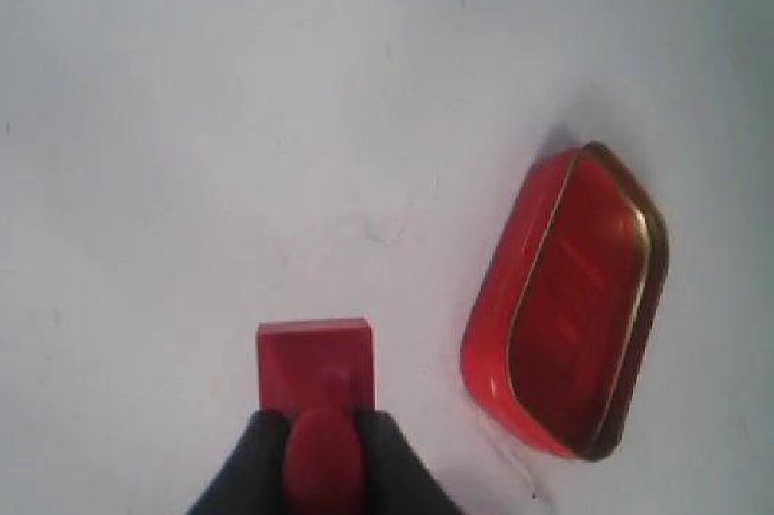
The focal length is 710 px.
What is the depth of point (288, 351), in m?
0.11
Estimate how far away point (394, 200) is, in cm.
26.6
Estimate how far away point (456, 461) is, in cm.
27.0
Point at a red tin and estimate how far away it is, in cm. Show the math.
Pixel: (567, 299)
Opposite edges: (526, 442), (608, 149)
Size in the image = √((608 - 526)² + (442 - 149)²) = 304 px
Actual size ≈ 13.3 cm
Depth = focal length · actual size / size in the image = 710 · 13.3 / 304 = 31.1 cm
